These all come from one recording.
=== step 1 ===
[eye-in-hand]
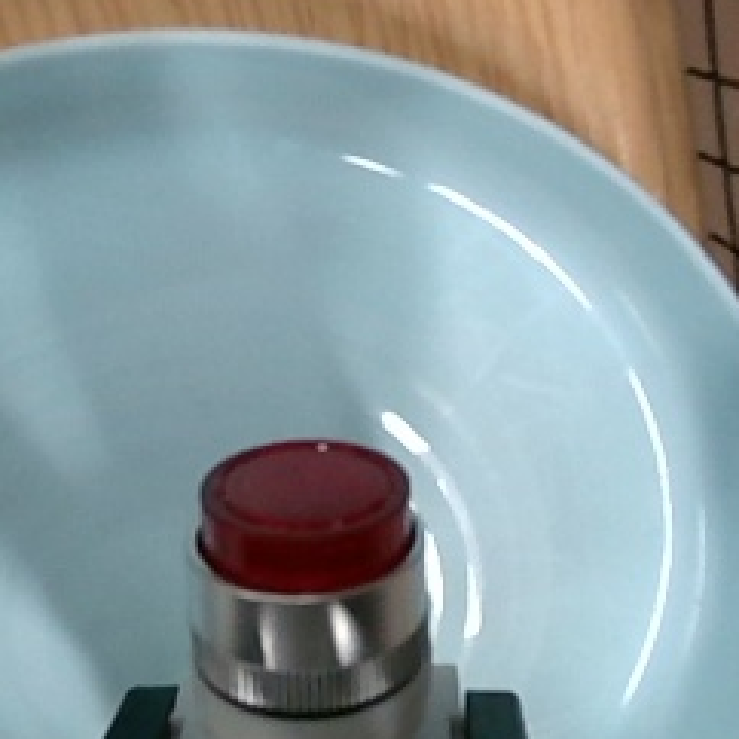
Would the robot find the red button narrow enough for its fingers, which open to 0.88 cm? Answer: No
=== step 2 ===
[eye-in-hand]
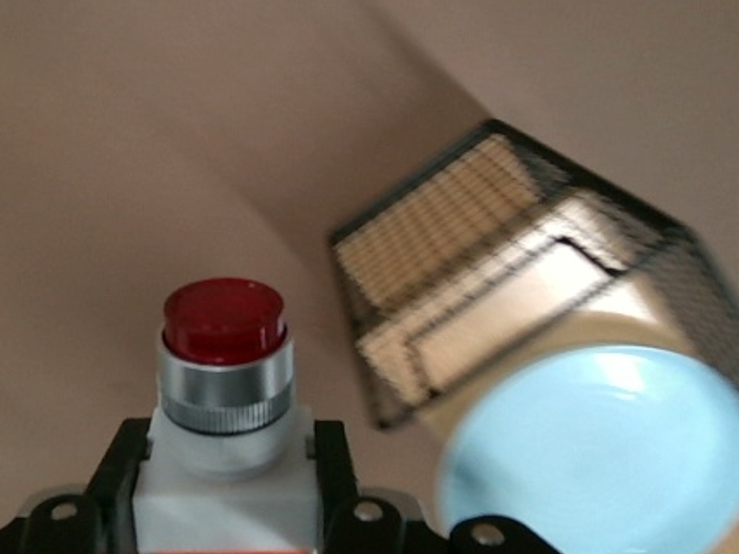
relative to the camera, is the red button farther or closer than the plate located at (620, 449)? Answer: closer
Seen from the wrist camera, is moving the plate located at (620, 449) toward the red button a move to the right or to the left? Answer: left
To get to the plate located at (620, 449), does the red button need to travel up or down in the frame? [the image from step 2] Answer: down
